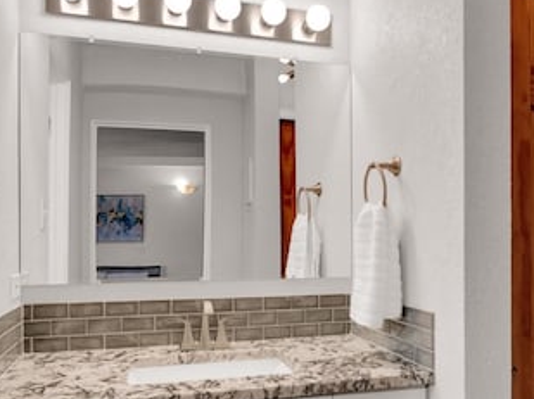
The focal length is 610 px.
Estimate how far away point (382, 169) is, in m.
2.02
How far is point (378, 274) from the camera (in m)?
1.88
